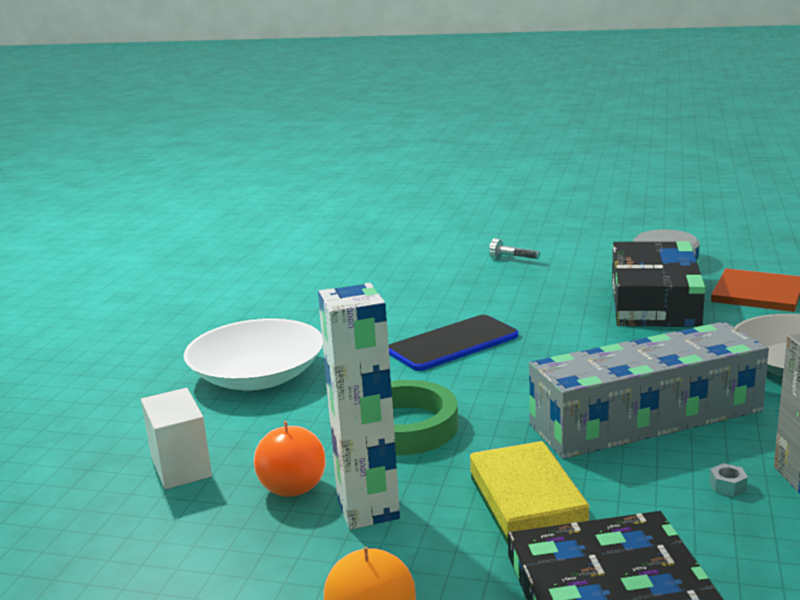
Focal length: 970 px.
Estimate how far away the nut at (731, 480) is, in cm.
76.0
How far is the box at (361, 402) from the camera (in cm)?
79.1
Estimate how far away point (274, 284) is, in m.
1.297
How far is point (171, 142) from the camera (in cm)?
215.9
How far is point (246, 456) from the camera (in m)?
0.890
